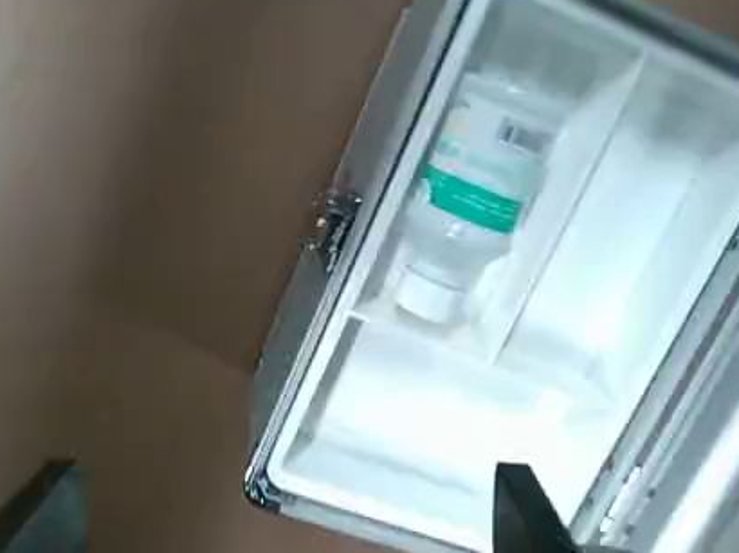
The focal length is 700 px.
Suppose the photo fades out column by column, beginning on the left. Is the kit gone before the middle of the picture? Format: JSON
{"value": "no"}

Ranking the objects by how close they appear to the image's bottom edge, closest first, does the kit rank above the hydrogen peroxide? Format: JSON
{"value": "yes"}

